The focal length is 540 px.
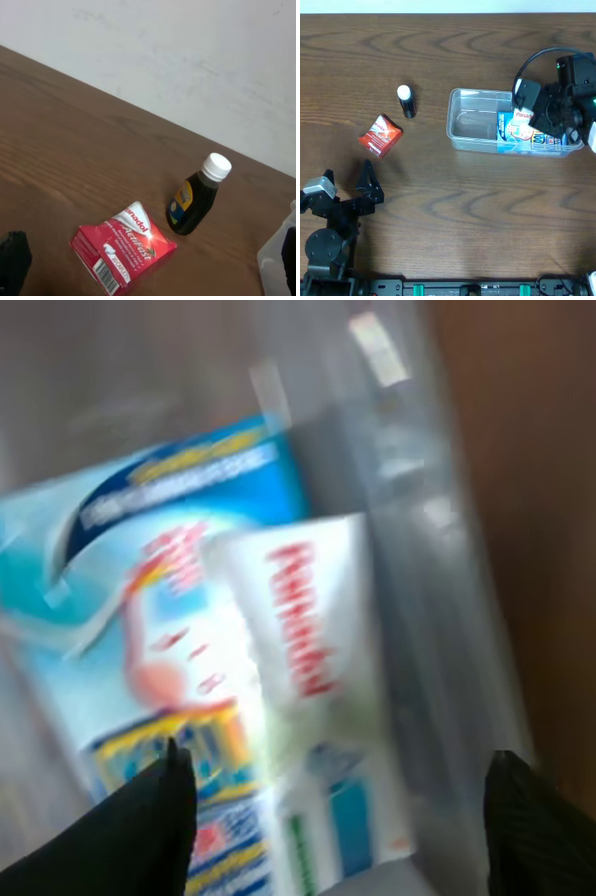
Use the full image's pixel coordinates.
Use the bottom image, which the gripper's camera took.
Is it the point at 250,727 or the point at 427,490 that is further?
the point at 427,490

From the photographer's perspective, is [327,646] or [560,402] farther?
[560,402]

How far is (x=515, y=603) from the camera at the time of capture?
0.260m

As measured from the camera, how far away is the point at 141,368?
0.206m

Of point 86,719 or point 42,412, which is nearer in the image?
point 86,719

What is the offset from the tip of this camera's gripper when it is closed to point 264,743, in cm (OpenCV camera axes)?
(-1.8, 1.4, 8.6)

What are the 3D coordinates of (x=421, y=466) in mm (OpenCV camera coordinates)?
(56, -60, 240)

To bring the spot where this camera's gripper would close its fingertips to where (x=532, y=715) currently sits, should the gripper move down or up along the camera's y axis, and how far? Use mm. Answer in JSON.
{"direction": "down", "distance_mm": 27}

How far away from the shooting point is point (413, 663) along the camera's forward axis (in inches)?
9.74

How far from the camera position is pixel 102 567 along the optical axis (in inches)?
6.57

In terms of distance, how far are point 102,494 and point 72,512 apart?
1.0cm

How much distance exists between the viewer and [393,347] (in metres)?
0.232

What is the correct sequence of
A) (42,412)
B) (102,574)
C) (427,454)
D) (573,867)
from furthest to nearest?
1. (427,454)
2. (42,412)
3. (102,574)
4. (573,867)

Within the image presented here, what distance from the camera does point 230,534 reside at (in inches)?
6.72

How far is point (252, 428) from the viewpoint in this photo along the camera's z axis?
0.591 ft

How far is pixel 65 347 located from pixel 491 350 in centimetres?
18.2

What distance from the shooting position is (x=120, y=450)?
0.677 feet

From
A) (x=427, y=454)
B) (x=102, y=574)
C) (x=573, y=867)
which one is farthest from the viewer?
(x=427, y=454)

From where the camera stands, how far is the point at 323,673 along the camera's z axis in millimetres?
178

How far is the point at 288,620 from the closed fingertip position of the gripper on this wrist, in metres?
0.084

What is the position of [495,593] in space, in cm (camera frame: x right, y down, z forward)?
(9.7, -0.2, 25.6)

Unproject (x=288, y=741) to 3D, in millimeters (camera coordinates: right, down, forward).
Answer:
(-3, 48, 181)

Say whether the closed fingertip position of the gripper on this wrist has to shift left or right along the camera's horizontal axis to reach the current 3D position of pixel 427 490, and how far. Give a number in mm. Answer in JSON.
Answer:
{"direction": "right", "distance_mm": 53}

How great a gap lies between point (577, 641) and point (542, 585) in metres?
0.039

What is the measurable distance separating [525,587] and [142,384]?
0.641ft

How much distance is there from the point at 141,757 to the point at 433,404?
0.619 ft

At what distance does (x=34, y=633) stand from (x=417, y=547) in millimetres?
158
